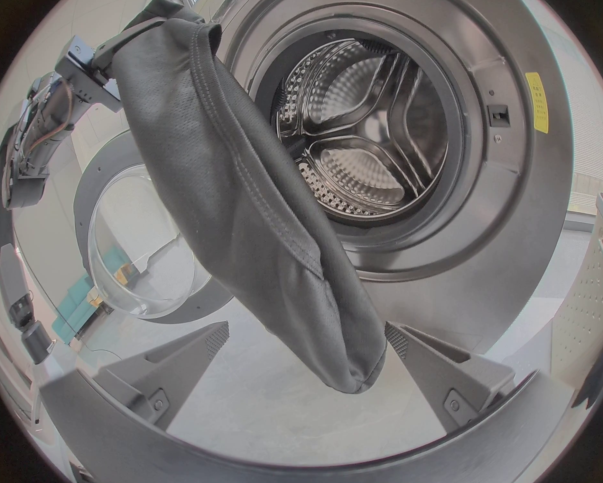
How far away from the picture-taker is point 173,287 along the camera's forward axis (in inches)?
10.04

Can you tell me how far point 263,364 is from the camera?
1.520 ft

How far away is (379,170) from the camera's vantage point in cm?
44.9

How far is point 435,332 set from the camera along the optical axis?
264mm

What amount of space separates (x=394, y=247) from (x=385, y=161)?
0.32 meters

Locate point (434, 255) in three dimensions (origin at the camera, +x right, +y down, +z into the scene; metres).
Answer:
(0.186, 0.021, 0.195)

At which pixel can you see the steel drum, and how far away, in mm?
[354, 133], 408 mm

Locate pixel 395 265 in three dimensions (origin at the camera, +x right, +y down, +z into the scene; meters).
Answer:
(0.152, 0.039, 0.248)

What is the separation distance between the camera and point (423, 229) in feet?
0.62

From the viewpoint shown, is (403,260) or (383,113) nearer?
(403,260)

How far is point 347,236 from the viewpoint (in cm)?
28.9

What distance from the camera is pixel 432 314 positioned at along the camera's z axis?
0.809ft

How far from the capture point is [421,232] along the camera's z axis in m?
0.19

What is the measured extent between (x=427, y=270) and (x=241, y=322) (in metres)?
0.69

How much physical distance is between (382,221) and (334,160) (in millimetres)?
336

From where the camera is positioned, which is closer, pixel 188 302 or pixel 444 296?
pixel 444 296

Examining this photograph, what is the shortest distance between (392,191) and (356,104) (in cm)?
27.6
